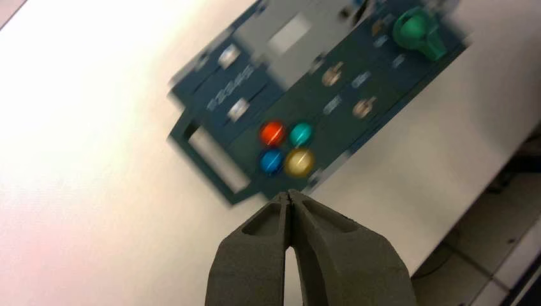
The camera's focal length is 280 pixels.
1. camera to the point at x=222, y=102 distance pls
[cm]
33.7
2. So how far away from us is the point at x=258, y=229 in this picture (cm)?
9.2
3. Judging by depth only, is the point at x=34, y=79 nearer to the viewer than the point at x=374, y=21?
Nope
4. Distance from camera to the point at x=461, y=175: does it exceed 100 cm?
Nope
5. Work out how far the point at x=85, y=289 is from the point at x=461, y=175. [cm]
60.7
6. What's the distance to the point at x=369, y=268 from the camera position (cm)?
7.0
